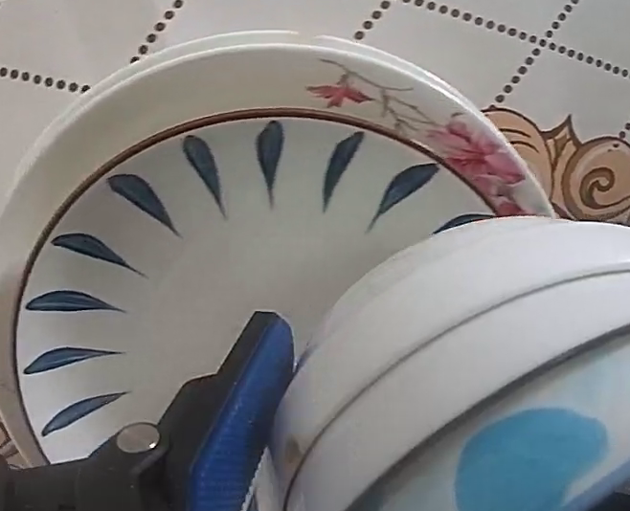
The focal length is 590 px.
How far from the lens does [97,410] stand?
19.8cm

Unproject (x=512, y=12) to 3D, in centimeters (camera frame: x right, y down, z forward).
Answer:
(7.3, -9.2, 19.9)

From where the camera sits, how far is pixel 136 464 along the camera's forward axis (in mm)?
86

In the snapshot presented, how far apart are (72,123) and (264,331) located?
83mm

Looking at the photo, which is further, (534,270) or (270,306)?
(270,306)

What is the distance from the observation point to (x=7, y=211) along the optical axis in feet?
0.513

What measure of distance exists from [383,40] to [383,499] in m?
0.164

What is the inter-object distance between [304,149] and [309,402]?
0.289 feet

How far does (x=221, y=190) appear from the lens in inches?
7.12

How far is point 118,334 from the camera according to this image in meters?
0.195

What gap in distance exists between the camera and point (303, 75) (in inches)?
6.17

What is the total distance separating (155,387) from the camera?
8.11 inches

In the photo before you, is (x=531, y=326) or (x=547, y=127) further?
(x=547, y=127)

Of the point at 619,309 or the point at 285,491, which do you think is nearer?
the point at 619,309

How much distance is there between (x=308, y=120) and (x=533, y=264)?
83 mm

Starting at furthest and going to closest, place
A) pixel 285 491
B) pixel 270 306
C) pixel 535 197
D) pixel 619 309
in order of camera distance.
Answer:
1. pixel 270 306
2. pixel 535 197
3. pixel 285 491
4. pixel 619 309

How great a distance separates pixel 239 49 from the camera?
0.153 meters

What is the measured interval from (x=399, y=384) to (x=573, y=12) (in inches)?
7.27

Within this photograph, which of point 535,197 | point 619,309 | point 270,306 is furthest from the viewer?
point 270,306

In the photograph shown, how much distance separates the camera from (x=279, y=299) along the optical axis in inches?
7.92

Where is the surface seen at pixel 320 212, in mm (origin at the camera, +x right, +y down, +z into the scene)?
(2, -14, 189)

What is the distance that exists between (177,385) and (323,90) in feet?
0.386

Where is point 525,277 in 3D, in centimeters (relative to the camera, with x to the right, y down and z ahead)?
(3.5, 0.4, 9.3)
